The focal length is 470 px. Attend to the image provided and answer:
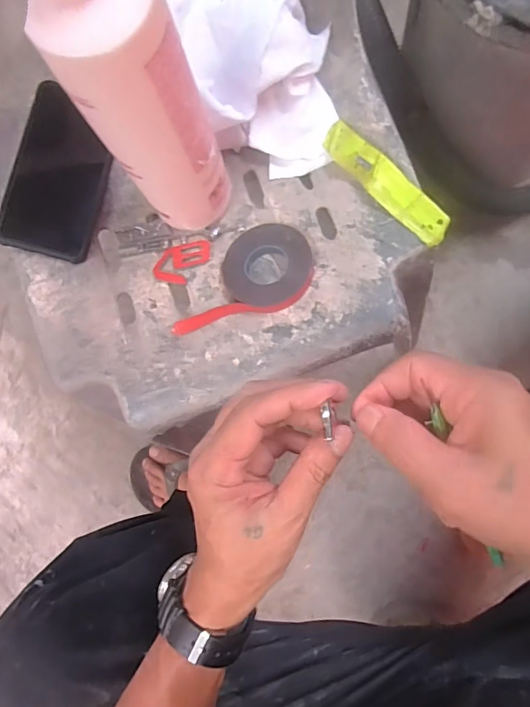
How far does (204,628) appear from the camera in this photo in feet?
0.85

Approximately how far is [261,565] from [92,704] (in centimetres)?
18.3

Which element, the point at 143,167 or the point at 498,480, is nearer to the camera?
the point at 498,480

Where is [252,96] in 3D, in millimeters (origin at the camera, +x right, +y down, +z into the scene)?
(-10, -219, 425)

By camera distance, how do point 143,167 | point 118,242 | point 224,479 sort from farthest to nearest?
point 118,242 > point 143,167 > point 224,479

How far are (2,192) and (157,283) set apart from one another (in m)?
0.16

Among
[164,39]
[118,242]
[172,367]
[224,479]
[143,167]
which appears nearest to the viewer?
[224,479]

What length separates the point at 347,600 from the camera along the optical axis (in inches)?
28.58

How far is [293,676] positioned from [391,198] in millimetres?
417

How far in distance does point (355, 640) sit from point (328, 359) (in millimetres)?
262

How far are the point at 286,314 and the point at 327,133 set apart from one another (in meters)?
0.17

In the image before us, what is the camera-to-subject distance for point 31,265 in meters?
0.45

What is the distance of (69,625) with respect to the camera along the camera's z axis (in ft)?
1.06

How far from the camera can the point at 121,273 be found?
468 millimetres

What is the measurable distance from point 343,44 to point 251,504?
420 mm

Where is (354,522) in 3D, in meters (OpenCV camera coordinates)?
(0.149, 0.281, 0.749)

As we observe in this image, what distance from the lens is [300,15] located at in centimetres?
45.5

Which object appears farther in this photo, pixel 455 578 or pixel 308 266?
pixel 455 578

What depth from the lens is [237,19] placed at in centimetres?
42.3

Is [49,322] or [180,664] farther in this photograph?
[49,322]

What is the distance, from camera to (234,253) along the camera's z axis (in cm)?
45.1

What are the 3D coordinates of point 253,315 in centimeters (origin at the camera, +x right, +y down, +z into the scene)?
(-1.0, -3.3, 43.2)

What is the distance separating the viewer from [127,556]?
0.41 m
